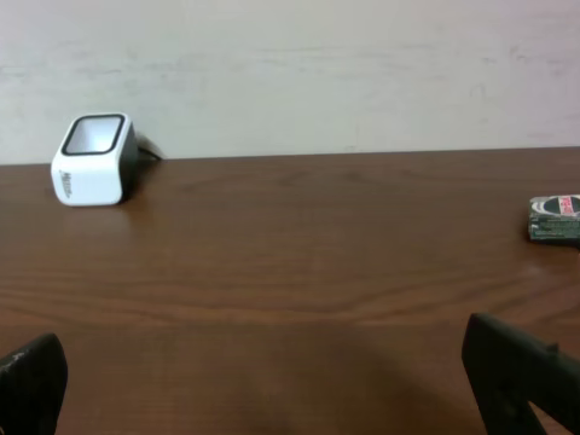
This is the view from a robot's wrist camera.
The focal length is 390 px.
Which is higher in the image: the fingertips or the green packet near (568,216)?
the green packet near (568,216)

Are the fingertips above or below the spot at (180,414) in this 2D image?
above

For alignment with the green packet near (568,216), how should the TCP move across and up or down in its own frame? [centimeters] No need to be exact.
right 30 cm, down 8 cm

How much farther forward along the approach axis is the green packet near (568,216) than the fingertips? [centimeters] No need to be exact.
26 cm

